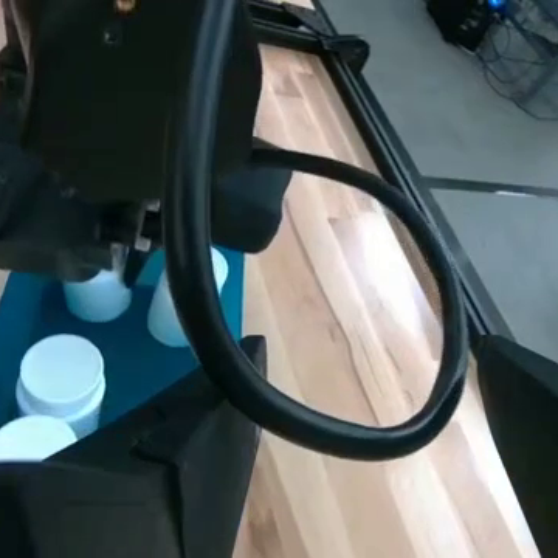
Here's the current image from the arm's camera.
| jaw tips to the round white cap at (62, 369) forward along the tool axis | 11.2 cm |
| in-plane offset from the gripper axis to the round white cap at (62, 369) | left by 14.0 cm, down by 7.0 cm |
